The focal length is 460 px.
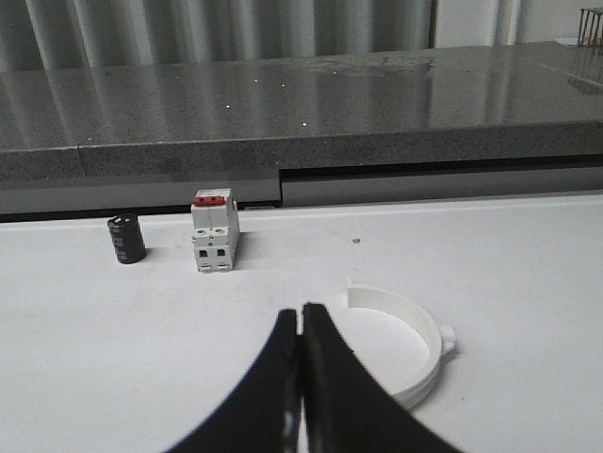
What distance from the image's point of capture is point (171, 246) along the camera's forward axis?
0.52 m

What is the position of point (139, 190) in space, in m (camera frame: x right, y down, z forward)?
(-0.197, -0.032, 0.580)

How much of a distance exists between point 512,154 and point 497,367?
0.930 feet

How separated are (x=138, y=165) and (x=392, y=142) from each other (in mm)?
296

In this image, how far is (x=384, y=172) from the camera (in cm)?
58.0

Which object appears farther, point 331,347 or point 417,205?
point 417,205

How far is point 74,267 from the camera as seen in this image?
49.8cm

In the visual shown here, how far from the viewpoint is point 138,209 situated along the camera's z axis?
0.59 m

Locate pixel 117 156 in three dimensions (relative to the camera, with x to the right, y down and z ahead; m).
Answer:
(-0.209, -0.068, 0.538)

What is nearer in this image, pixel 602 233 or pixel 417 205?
pixel 602 233

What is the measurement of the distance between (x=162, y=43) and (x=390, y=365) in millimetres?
931

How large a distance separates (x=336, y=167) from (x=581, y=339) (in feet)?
1.06

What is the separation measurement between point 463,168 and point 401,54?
1.609ft

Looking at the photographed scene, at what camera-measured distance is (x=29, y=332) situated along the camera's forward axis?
407mm

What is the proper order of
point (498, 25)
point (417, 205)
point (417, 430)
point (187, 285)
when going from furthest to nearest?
point (498, 25)
point (417, 205)
point (187, 285)
point (417, 430)

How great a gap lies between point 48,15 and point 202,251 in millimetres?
852

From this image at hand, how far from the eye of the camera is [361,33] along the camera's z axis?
1.01 m

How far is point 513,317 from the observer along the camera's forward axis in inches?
15.20

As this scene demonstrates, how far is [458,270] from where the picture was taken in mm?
449

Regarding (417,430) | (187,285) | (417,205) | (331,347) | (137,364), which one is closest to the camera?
(417,430)

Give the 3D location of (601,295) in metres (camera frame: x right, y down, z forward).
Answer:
(0.262, 0.069, 0.404)

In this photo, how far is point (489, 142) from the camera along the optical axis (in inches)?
20.75

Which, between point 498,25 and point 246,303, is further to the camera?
point 498,25
